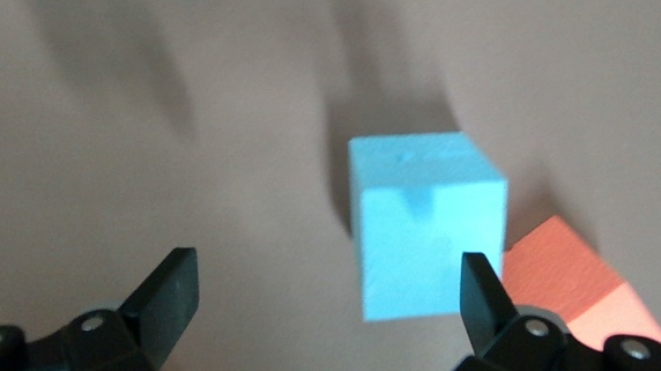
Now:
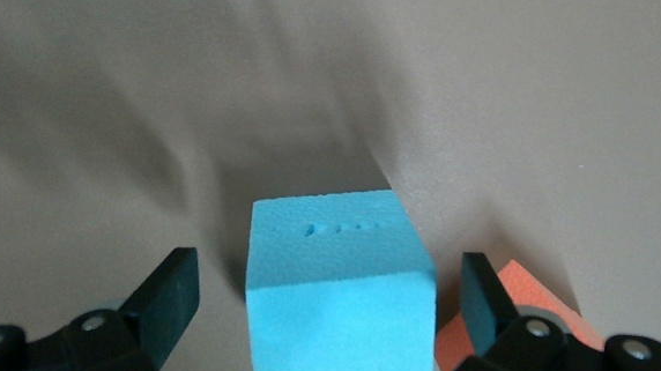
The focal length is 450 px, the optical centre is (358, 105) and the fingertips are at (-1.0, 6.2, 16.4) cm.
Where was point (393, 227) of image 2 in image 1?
[465, 156]
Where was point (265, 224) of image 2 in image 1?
[361, 154]
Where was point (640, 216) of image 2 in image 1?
out of view
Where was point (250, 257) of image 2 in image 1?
[352, 176]
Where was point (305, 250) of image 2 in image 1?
[398, 169]
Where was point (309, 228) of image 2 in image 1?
[398, 156]
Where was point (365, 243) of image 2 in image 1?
[444, 165]
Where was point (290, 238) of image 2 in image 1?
[384, 162]
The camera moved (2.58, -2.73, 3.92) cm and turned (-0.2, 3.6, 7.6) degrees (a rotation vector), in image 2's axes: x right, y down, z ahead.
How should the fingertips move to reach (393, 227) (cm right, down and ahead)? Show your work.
In image 1: (465, 156)
Lens distortion: small
Without the rotation = (465, 156) rotated by (0.2, -3.6, -7.6) degrees = (441, 141)
Disparity in y = 141 − 227 = -86 px
Pixels from centre = 141 − 105 = 36 px
Depth = (focal length × move down − pixels from centre × move ahead) ÷ disparity = (450 × (-2.73) − 36 × 3.92) ÷ (-86) = (-1228.5 − 141.12) ÷ (-86) = -1369.62 ÷ (-86) = 15.9 cm
Right of the camera = (x − centre x) × depth ÷ focal length = (393 − 358) × 15.9 ÷ 450 = 1.2 cm
Down from the camera = (y − centre y) × depth ÷ focal length = (227 − 105) × 15.9 ÷ 450 = 4.3 cm
From the fingertips = (right, down, depth) − fingertips = (1.2, 4.3, 15.9) − (-1.0, 6.2, 16.4) = (2.2, -1.9, -0.5) cm
Between the fingers? no
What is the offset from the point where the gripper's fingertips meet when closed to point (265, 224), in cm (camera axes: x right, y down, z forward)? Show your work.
In image 1: (361, 154)
Lens distortion: small
Without the rotation = (361, 154) rotated by (0.2, -3.6, -7.6) degrees = (339, 154)
Disparity in x = 339 − 265 = 74 px
Pixels from centre = 339 − 358 = -19 px
Depth = (focal length × move right − pixels from centre × move ahead) ÷ disparity = (450 × 2.58 − (-19) × 3.92) ÷ 74 = (1161 − (-74.48)) ÷ 74 = 1235.48 ÷ 74 = 16.7 cm
Right of the camera = (x − centre x) × depth ÷ focal length = (265 − 358) × 16.7 ÷ 450 = -3.5 cm
Down from the camera = (y − centre y) × depth ÷ focal length = (224 − 105) × 16.7 ÷ 450 = 4.4 cm
From the fingertips = (right, down, depth) − fingertips = (-3.5, 4.4, 16.7) − (-1.0, 6.2, 16.4) = (-2.5, -1.8, 0.3) cm
Between the fingers? no
